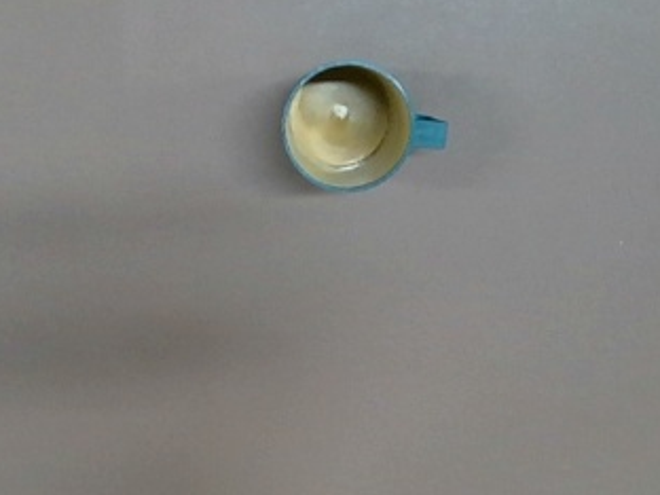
### How wide is the cup, so I know how far to open the claw?
Looks like 0.10 meters.

### What's the range from the camera to the handle at (430, 132)?
The camera is 0.54 meters from the handle at (430, 132).

### Please report the distance between the lens and the cup.
About 0.60 meters from the camera.

